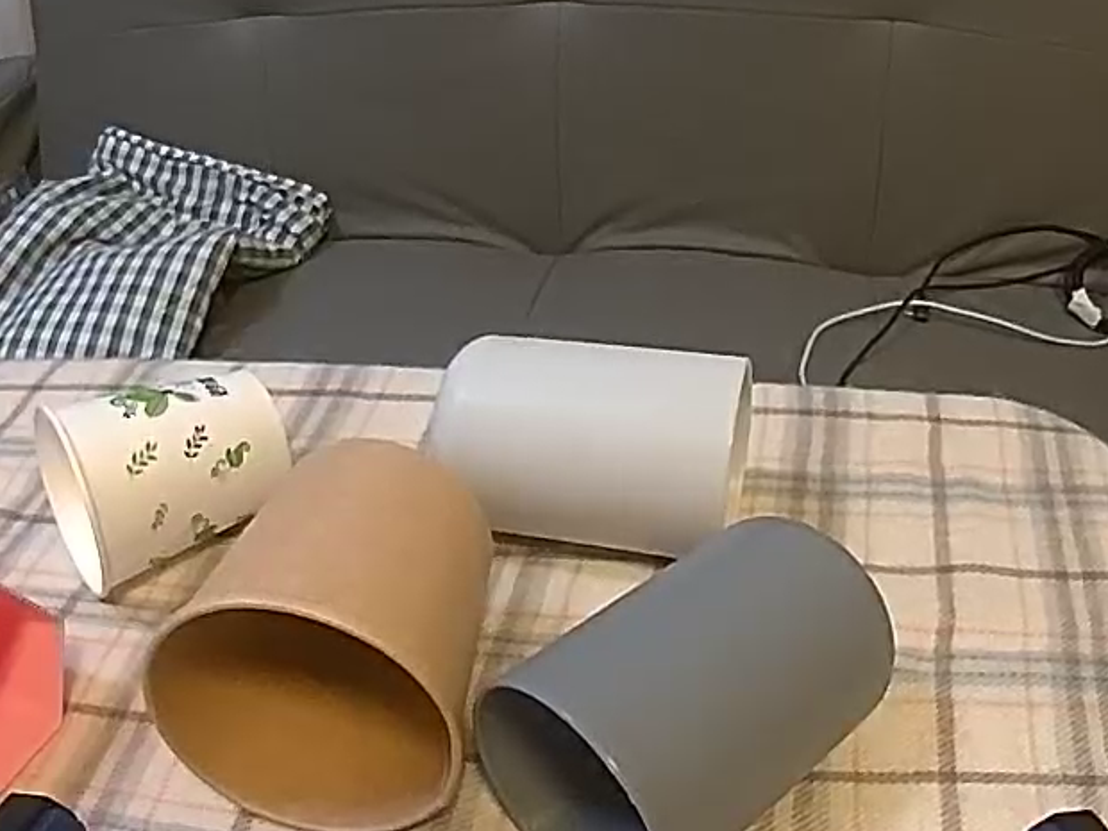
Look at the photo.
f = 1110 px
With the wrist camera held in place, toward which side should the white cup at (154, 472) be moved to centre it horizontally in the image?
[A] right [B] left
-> A
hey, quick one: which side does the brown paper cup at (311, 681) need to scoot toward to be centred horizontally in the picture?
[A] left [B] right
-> B
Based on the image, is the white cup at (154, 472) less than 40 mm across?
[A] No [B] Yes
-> A
